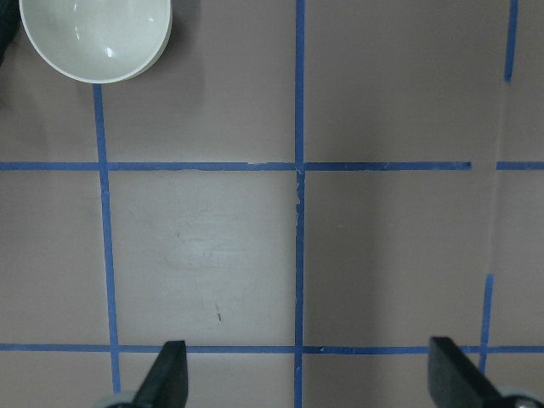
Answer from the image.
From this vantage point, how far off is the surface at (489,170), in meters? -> Approximately 0.479 meters.
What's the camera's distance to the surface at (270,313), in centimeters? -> It's 52.2 centimeters away.
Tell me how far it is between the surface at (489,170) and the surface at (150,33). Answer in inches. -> 16.9 inches
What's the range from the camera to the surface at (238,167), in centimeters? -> The depth is 48.3 centimeters.
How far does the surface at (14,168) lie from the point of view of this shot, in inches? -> The surface at (14,168) sits about 19.2 inches away.
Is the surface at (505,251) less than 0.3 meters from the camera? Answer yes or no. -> no
